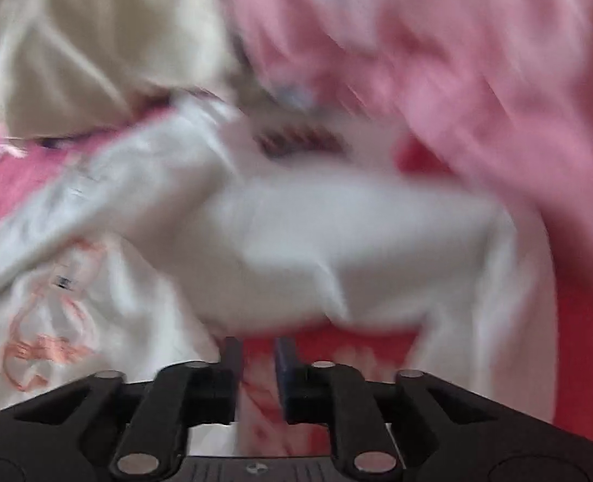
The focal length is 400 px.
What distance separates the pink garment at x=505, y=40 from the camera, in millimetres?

114 mm

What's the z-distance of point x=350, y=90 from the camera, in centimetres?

30.5 cm

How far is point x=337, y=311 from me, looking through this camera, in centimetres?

20.0 cm

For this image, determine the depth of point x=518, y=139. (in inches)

7.4 in

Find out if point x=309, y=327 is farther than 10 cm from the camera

yes

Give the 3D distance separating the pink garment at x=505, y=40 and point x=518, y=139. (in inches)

3.5 in

